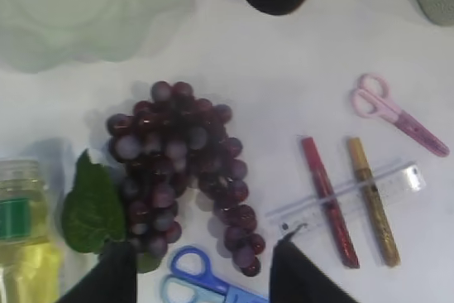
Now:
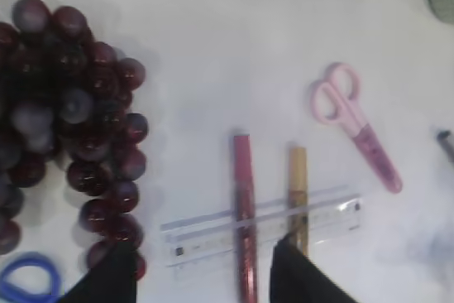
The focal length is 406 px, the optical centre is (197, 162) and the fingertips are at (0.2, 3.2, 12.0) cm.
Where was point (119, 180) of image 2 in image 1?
[232, 182]
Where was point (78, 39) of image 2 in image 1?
[188, 99]
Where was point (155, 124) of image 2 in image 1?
[246, 142]
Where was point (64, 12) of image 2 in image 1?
[178, 85]
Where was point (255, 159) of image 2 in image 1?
[322, 152]
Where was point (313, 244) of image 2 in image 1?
[387, 206]
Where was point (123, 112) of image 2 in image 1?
[225, 137]
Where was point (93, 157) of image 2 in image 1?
[213, 170]
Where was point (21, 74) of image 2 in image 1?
[163, 125]
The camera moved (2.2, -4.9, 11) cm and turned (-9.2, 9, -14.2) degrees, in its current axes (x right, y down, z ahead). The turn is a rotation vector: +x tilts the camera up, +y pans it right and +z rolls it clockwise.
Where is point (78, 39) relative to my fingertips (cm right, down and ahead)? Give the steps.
In image 1: (188, 99)
Lens distortion: small
Corrected for the turn = (188, 99) rotated by (9.2, -9, 14.2) degrees = (147, 21)
Disparity in x = 147 - 78 = 69 px
Pixels from centre = 147 - 197 = -50 px
Depth = (focal length * move right - pixels from centre * move ahead) / disparity = (406 * 2.2 - (-50) * 11) / 69 = (893.2 - (-550)) / 69 = 1443.2 / 69 = 20.9 cm
Right of the camera = (x - centre x) * depth / focal length = (78 - 197) * 20.9 / 406 = -6.1 cm
Down from the camera = (y - centre y) * depth / focal length = (39 - 162) * 20.9 / 406 = -6.3 cm
From the fingertips = (right, down, depth) - fingertips = (-6.1, -6.3, 20.9) - (0.2, 3.2, 12.0) = (-6.3, -9.5, 8.9) cm
Between the fingers? no
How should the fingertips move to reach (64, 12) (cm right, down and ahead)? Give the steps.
In image 1: (178, 85)
Lens distortion: small
Corrected for the turn = (178, 85) rotated by (9.2, -9, 14.2) degrees = (141, 3)
Disparity in x = 141 - 64 = 77 px
Pixels from centre = 141 - 197 = -56 px
Depth = (focal length * move right - pixels from centre * move ahead) / disparity = (406 * 2.2 - (-56) * 11) / 77 = (893.2 - (-616)) / 77 = 1509.2 / 77 = 19.6 cm
Right of the camera = (x - centre x) * depth / focal length = (64 - 197) * 19.6 / 406 = -6.4 cm
Down from the camera = (y - centre y) * depth / focal length = (12 - 162) * 19.6 / 406 = -7.2 cm
From the fingertips = (right, down, depth) - fingertips = (-6.4, -7.2, 19.6) - (0.2, 3.2, 12.0) = (-6.6, -10.4, 7.6) cm
Between the fingers? no
